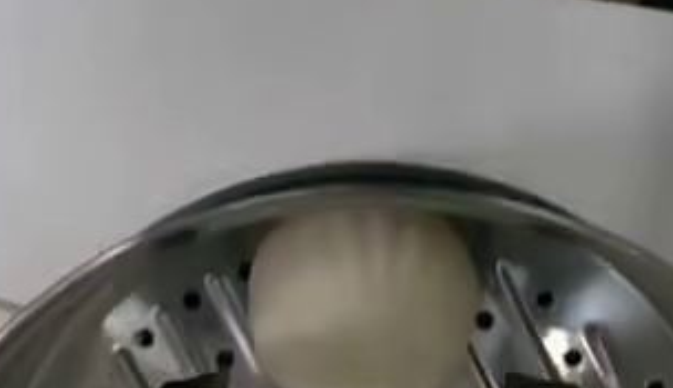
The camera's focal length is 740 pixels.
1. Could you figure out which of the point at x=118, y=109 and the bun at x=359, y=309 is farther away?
the point at x=118, y=109
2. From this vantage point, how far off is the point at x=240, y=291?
roughly 26.6 cm
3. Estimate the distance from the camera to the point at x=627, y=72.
roughly 40.8 cm
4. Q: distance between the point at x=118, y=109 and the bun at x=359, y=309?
roughly 24.5 cm
